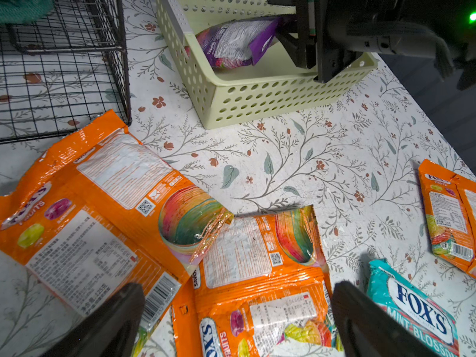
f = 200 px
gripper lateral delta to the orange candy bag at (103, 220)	left by 0.106m
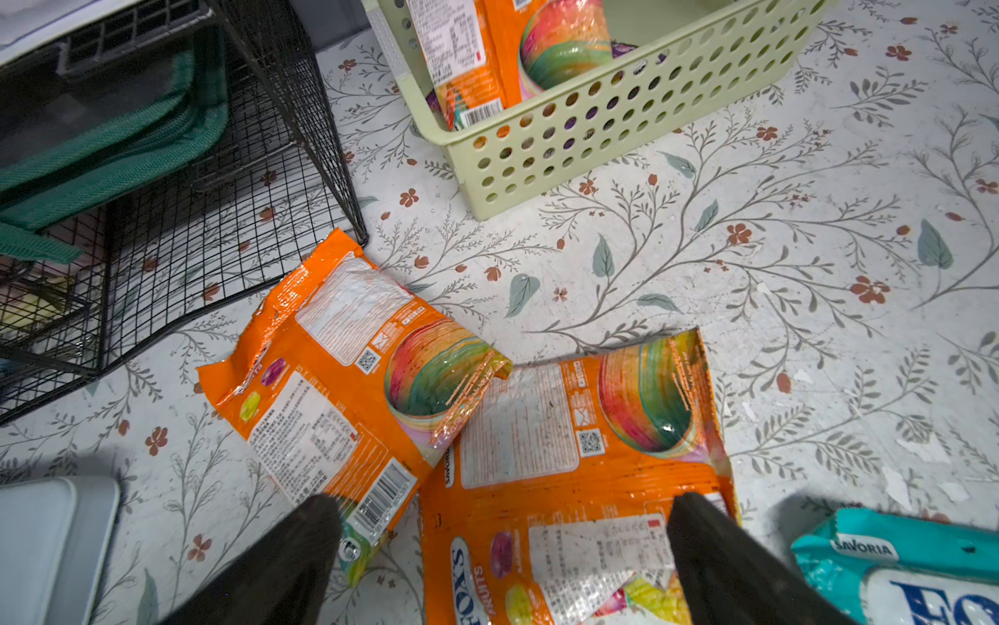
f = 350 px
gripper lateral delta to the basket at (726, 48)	right by 0.145m
